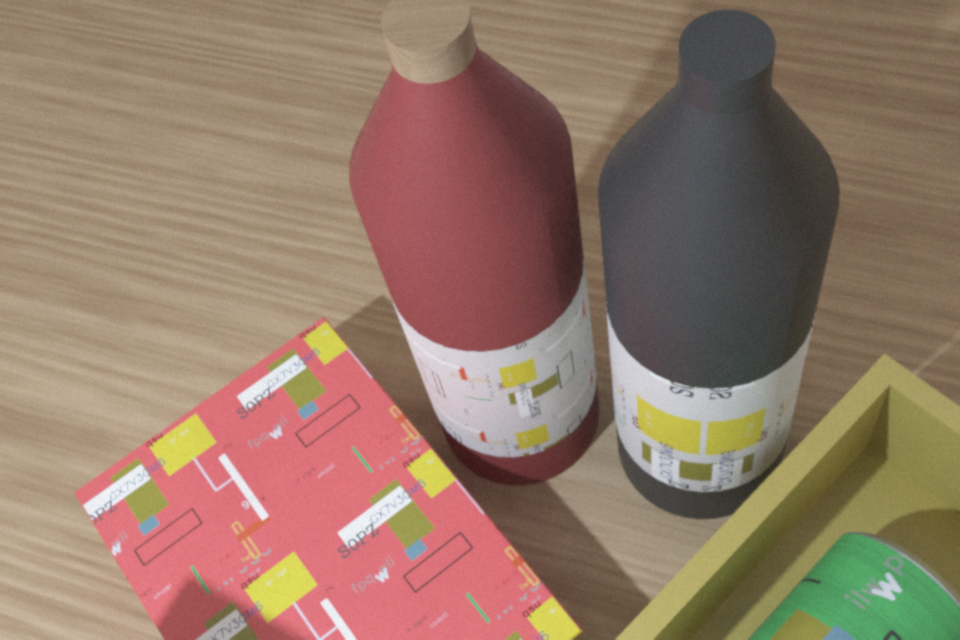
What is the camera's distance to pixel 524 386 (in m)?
0.55

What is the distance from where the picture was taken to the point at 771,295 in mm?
432

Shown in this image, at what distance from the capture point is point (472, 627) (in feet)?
1.81

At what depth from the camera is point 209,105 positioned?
2.658ft

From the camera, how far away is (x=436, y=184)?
0.43m

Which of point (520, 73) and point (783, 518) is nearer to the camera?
point (783, 518)

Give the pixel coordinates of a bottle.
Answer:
(480, 246)

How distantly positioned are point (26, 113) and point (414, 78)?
1.692 ft

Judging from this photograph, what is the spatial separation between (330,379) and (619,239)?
0.24 metres

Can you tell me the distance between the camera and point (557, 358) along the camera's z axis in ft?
1.78

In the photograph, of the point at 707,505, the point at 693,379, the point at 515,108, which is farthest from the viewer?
the point at 707,505

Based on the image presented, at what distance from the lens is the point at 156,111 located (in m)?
0.81

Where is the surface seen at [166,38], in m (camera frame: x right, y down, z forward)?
(-0.220, -0.198, 0.846)

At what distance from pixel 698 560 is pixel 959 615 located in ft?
0.37

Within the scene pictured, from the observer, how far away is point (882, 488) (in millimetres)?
618

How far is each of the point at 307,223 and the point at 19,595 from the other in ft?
0.89

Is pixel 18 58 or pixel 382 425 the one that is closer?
pixel 382 425

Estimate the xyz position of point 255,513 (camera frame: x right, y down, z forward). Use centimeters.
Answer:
(-11.1, 9.6, 59.5)
